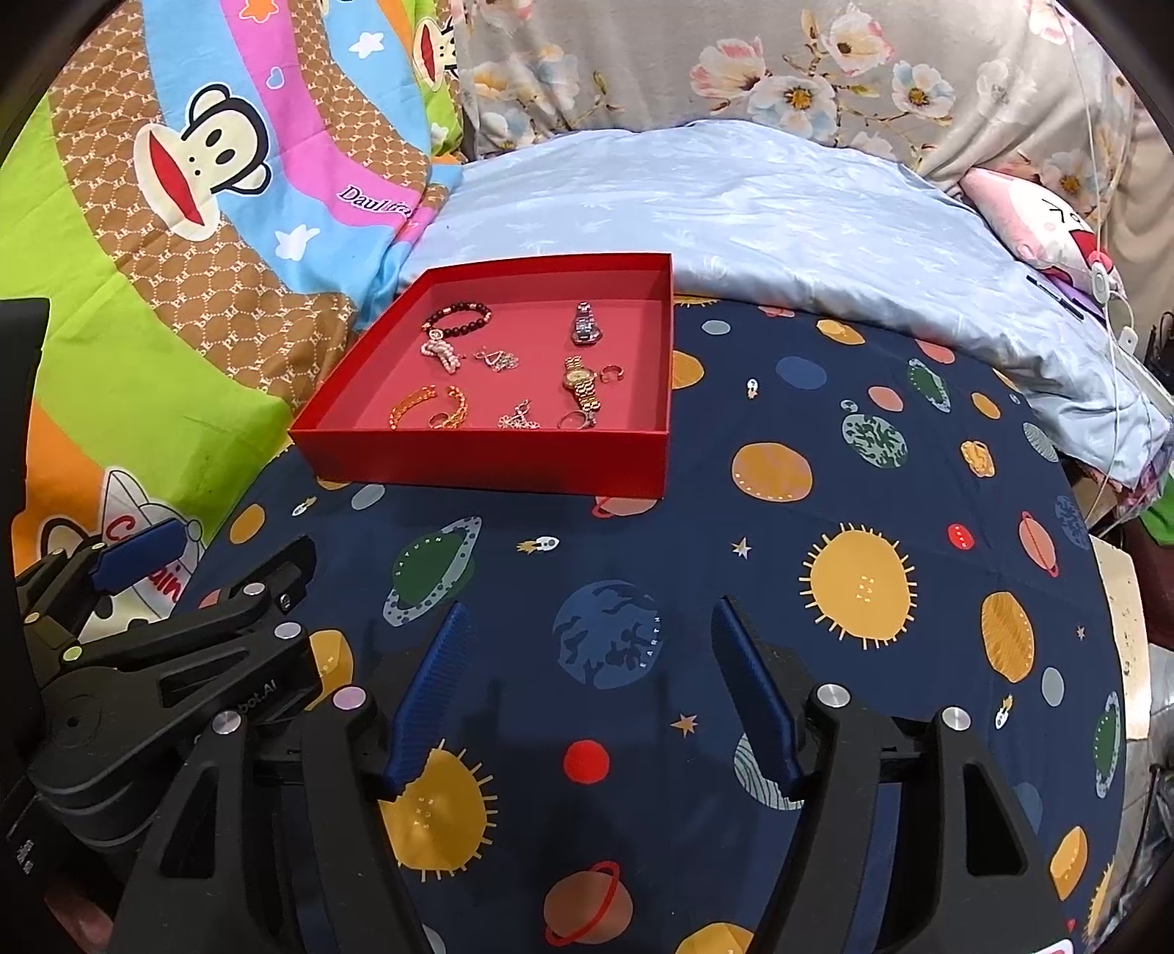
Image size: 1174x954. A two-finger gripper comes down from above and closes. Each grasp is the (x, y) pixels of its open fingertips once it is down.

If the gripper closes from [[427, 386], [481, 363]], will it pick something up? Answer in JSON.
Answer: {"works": false, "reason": "slips"}

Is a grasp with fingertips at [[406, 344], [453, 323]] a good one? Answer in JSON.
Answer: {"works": false, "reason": "misses"}

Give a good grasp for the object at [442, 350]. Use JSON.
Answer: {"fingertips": [[422, 363], [462, 346]]}

